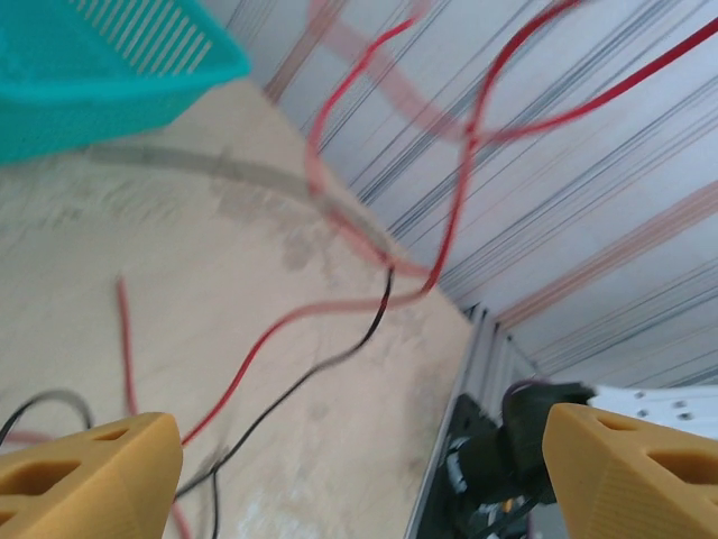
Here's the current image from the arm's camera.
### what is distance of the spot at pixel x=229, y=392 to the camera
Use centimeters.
Looks like 33.5 centimeters.

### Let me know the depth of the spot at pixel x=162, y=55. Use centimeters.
I'd say 44.1 centimeters.

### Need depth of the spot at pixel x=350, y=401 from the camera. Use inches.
16.2 inches from the camera.

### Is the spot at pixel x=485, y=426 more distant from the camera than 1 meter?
No.

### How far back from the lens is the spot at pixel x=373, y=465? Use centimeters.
Maybe 38.7 centimeters.

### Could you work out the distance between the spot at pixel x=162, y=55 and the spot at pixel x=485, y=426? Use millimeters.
I'd say 543 millimeters.

